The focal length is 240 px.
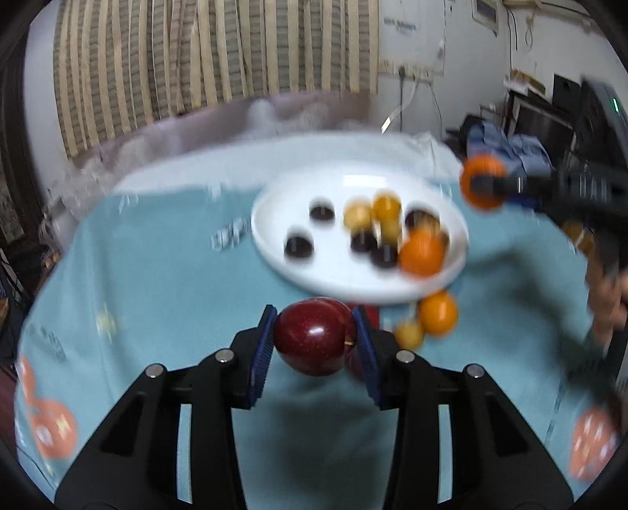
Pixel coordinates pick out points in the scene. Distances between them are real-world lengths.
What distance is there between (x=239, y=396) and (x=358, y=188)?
0.333m

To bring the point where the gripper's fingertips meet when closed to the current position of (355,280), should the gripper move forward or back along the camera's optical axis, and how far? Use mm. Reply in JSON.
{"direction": "forward", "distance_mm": 97}

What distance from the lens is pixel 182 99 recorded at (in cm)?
63.8

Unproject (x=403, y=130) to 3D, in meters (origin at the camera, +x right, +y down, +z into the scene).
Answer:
(0.452, -0.598, 1.057)

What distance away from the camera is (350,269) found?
24.0 cm

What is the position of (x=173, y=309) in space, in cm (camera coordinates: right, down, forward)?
(-13.9, 6.0, 20.4)

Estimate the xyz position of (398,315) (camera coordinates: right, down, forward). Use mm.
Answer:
(77, 60, 203)

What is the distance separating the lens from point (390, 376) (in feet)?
0.227

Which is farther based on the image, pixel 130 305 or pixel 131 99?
pixel 131 99

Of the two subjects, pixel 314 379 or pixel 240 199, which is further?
pixel 240 199

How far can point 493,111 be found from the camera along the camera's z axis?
0.939 metres

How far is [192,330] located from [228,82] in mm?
852

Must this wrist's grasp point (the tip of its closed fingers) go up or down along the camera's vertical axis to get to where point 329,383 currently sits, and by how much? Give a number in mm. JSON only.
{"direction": "down", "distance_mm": 66}

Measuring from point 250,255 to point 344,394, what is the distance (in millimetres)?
168

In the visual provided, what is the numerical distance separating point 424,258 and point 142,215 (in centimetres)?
41.7

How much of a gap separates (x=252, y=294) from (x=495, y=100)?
1687 mm

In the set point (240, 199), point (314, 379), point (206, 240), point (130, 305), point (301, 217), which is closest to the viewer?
point (314, 379)

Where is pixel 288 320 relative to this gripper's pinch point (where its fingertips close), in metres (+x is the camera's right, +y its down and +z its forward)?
(-0.012, 0.000, -0.017)

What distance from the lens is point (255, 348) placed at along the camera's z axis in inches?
3.32

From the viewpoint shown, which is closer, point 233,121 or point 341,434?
point 341,434

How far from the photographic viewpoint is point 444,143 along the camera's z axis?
45.83 inches

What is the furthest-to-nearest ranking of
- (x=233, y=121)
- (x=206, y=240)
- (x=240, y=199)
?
(x=233, y=121)
(x=240, y=199)
(x=206, y=240)

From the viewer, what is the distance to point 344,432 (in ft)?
0.428

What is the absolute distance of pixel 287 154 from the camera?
0.494 m

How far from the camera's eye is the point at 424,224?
0.813 ft

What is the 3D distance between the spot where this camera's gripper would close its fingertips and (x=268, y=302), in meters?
0.093

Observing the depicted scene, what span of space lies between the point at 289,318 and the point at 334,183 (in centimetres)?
28.1
